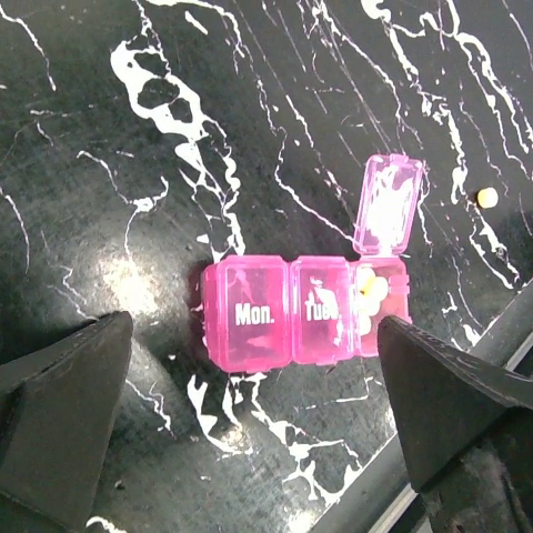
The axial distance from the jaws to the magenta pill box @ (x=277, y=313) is 0.6 cm.
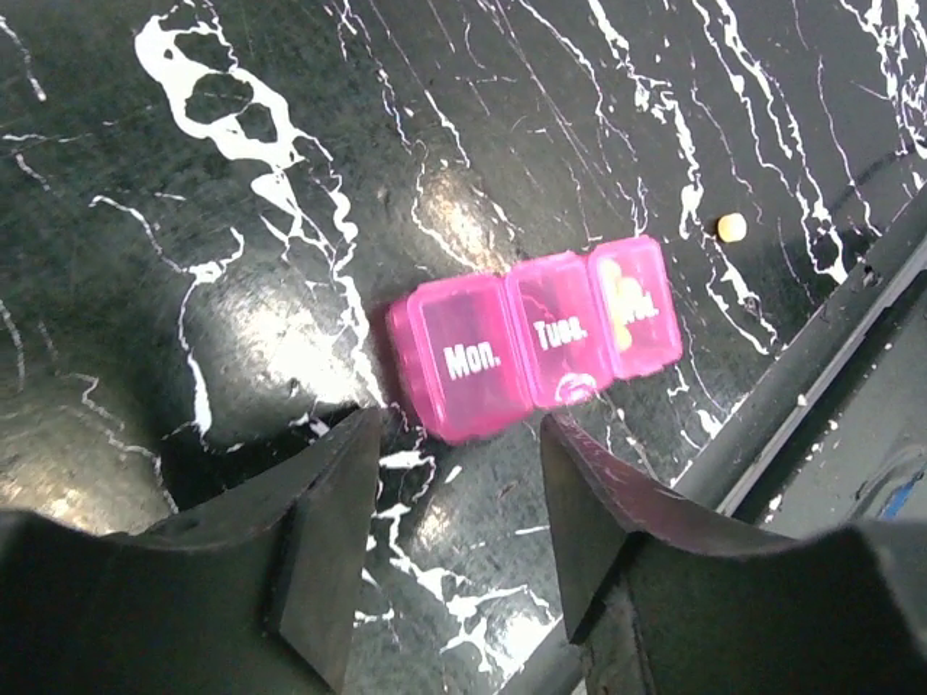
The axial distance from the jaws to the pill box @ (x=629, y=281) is 4.0 cm.
